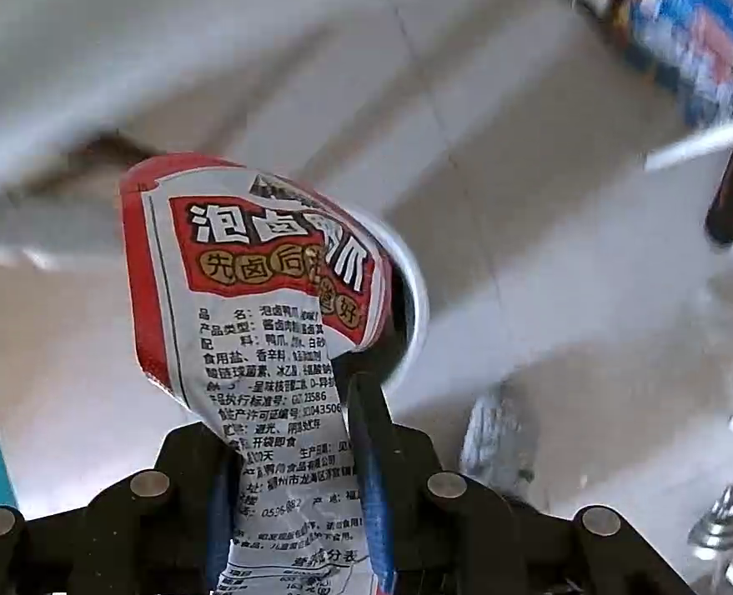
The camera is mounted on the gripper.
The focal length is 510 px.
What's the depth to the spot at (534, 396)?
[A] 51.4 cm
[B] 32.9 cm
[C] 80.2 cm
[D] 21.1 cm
[C] 80.2 cm
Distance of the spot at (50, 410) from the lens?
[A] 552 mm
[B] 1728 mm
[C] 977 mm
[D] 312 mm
[C] 977 mm
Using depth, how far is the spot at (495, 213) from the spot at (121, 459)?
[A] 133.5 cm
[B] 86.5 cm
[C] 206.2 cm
[B] 86.5 cm
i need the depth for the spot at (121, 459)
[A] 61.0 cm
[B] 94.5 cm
[B] 94.5 cm
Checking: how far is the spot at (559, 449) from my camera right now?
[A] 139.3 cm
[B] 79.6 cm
[B] 79.6 cm
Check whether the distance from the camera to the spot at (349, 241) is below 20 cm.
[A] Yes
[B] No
[A] Yes
